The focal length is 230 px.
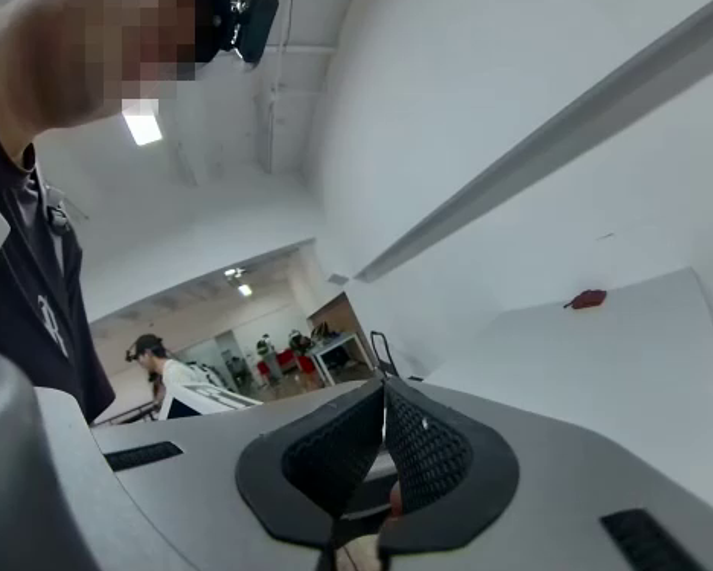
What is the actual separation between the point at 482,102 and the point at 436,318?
1.38 metres

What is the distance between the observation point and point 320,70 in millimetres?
1255

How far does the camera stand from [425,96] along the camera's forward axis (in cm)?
76.6

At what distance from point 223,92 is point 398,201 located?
1.52 m

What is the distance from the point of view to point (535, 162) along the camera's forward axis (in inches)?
24.88

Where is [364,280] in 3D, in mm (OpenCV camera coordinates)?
(86, -47, 2383)

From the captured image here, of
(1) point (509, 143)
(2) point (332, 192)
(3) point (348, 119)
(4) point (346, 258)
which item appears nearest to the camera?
(1) point (509, 143)

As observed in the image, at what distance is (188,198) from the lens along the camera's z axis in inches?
74.14

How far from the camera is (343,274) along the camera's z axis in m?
2.26

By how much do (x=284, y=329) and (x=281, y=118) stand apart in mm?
4358

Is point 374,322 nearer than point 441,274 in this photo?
No

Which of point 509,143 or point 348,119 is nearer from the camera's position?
point 509,143

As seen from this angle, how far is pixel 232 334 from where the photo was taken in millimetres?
4748

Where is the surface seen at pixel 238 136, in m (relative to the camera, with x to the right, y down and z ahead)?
(-1.092, -1.316, 1.728)

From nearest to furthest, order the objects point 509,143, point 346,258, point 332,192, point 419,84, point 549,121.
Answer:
point 549,121
point 509,143
point 419,84
point 332,192
point 346,258

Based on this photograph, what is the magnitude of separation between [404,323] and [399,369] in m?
0.88

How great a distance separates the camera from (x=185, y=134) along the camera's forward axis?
4.533 ft

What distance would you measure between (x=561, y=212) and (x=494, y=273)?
1.505ft

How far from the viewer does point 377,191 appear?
1.36 meters

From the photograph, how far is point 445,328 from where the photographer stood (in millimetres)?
1577

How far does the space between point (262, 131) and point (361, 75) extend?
1186 mm

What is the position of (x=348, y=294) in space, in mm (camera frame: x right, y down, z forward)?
(-90, 98, 2445)

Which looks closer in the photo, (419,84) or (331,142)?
(419,84)
